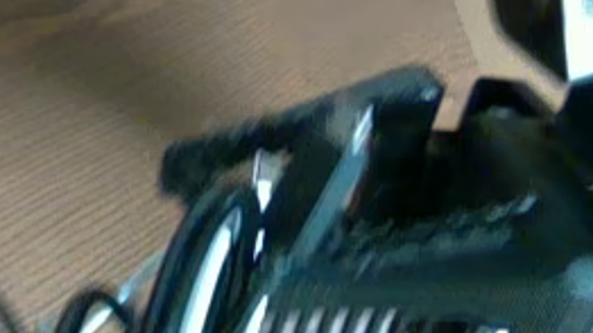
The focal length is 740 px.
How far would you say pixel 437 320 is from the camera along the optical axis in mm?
153

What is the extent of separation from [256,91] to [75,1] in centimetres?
15.7

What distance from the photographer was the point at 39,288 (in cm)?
34.4

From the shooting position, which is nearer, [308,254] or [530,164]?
[308,254]

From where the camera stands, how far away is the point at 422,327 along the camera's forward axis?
15.3 cm

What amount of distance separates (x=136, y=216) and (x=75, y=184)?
0.044 meters

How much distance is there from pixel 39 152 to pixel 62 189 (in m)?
0.022

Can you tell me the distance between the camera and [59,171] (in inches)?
14.63

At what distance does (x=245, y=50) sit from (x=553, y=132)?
34.3cm

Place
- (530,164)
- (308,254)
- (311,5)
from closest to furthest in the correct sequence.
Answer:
(308,254) → (530,164) → (311,5)

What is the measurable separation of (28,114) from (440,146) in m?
0.234

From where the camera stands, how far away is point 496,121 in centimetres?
20.9

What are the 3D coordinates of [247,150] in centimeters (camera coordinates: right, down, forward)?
(-1.4, -0.4, 20.1)

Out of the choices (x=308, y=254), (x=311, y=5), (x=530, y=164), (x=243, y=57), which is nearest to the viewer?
(x=308, y=254)

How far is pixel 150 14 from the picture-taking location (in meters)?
0.458

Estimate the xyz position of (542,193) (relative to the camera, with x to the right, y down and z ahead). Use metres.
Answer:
(0.052, 0.006, 0.175)

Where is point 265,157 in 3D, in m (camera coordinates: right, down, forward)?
(-0.009, -0.002, 0.198)

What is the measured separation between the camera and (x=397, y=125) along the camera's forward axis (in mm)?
205

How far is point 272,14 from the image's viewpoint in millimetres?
565

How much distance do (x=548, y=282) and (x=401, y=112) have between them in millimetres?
73

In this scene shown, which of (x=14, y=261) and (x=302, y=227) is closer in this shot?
(x=302, y=227)

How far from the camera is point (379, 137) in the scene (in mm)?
205
